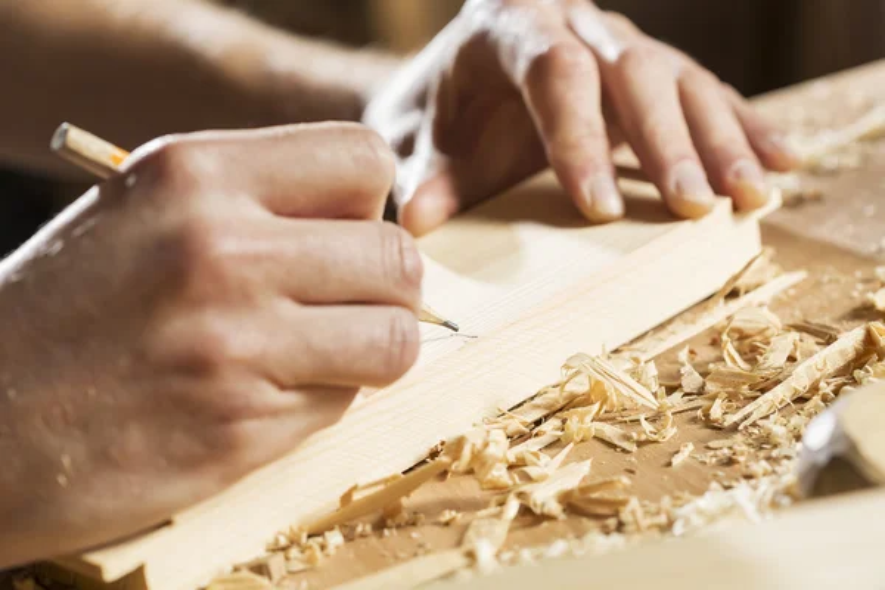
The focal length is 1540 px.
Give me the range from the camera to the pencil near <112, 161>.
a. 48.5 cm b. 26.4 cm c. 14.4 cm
a. 48.5 cm
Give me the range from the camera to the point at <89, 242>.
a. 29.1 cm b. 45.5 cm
b. 45.5 cm
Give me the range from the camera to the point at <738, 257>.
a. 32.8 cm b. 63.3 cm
b. 63.3 cm
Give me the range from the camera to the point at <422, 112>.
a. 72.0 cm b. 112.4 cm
a. 72.0 cm
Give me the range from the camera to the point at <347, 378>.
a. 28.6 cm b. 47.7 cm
b. 47.7 cm
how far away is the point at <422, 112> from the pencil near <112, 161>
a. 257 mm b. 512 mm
a. 257 mm
